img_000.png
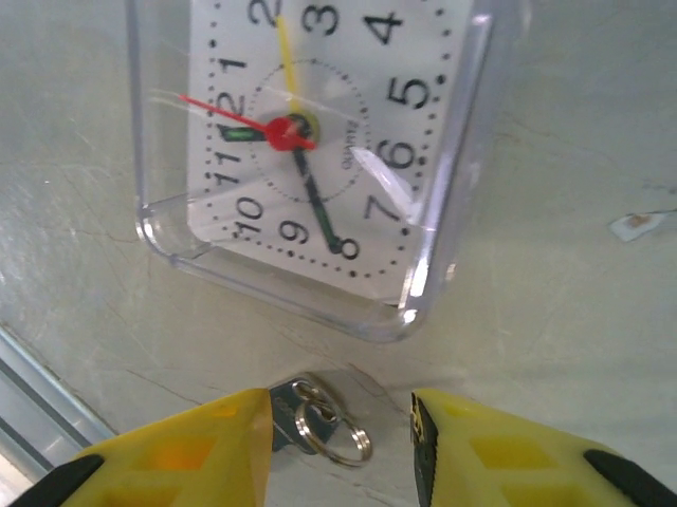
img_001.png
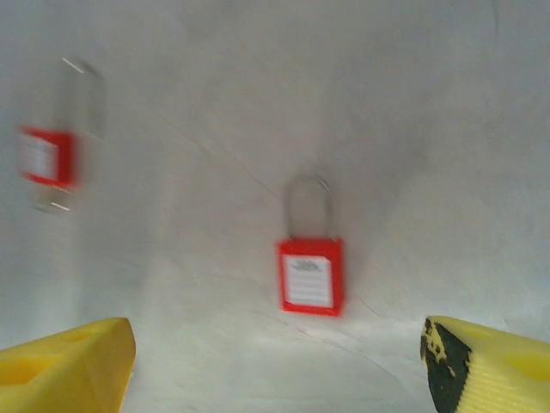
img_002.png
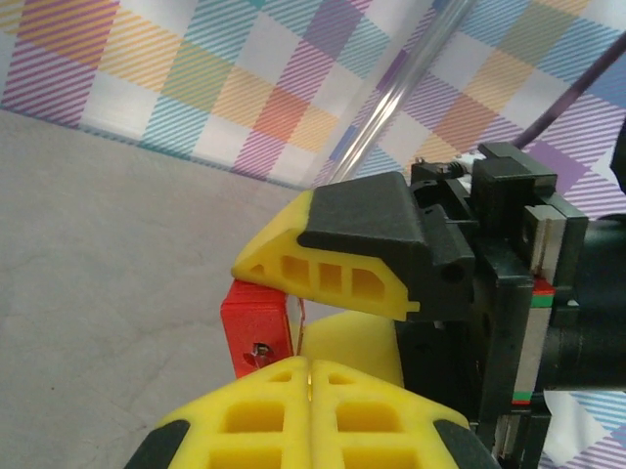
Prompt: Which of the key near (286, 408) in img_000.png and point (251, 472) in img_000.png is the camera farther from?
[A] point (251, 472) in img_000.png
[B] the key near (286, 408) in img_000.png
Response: [B] the key near (286, 408) in img_000.png

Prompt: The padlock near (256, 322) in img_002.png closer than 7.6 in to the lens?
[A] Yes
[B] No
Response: [A] Yes

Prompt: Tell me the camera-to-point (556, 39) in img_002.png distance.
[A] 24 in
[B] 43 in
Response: [A] 24 in

